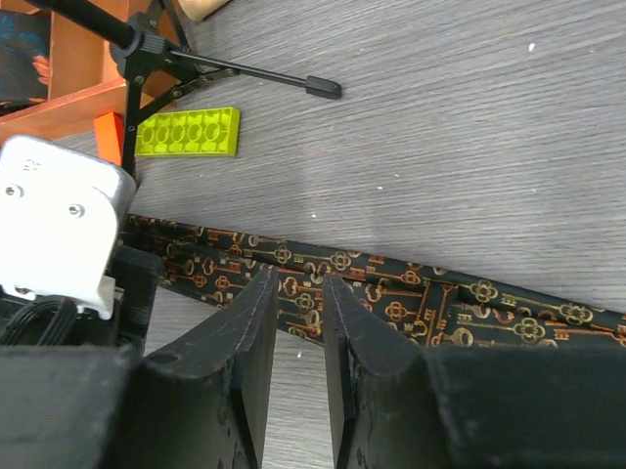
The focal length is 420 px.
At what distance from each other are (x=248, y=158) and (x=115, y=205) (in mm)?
151

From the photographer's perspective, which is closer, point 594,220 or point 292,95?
point 594,220

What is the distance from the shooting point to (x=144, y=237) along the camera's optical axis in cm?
31.9

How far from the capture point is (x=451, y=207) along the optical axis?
22.6cm

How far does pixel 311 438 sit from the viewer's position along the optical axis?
253 mm

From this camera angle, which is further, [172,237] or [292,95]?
[172,237]

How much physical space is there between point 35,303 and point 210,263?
122 mm

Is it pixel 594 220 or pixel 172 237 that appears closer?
pixel 594 220

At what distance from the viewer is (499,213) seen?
0.215 metres

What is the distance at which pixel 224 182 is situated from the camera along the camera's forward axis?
29.9 centimetres

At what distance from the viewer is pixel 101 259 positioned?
0.144 m

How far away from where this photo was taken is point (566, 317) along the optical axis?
0.629ft

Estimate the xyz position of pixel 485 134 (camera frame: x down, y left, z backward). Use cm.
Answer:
(-5.2, -9.0, -22.1)

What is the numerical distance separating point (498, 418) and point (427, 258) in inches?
8.03

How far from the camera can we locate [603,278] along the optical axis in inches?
7.59

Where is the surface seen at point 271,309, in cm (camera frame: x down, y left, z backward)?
(2.4, 1.3, -13.4)

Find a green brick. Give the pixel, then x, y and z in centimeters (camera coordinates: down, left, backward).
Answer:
[187,132], at (-7.4, 9.1, -30.3)

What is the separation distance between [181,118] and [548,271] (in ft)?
0.851
